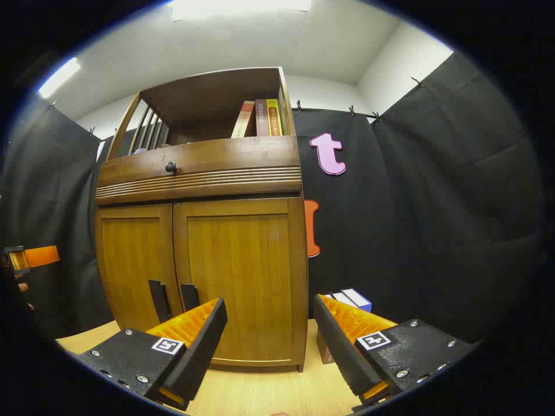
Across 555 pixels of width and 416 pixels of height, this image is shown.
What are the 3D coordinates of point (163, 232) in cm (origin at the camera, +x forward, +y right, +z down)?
(35.5, -25.3, 6.2)

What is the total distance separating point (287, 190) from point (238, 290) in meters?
0.256

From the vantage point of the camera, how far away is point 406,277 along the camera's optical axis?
79.2cm

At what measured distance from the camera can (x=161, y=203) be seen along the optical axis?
0.366 meters

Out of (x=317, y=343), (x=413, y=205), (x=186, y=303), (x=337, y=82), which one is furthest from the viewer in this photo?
(x=337, y=82)

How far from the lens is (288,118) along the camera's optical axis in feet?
1.524

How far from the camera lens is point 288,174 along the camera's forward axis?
1.270 feet

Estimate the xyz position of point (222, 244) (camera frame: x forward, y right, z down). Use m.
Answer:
(0.356, -0.111, 0.085)

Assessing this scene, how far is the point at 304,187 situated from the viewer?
997mm

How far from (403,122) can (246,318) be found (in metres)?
1.346

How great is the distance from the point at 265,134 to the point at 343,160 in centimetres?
63.1

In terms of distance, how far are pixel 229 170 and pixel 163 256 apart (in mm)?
269

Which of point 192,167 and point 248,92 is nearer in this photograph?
point 192,167

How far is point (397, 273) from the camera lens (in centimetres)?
87.0

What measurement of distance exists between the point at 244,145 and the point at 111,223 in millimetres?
417

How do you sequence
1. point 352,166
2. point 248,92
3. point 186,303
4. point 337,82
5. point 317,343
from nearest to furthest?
point 186,303, point 317,343, point 248,92, point 352,166, point 337,82

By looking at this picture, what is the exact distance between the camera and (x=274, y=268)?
35.3 cm

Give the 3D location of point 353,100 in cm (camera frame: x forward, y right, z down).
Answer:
(177.8, 96.5, -148.9)

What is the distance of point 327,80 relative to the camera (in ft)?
6.080

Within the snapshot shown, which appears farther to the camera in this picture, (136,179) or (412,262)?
(412,262)

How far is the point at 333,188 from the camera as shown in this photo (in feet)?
3.275

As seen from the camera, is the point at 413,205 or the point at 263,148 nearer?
the point at 263,148

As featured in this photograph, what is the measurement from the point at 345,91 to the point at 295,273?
2519mm
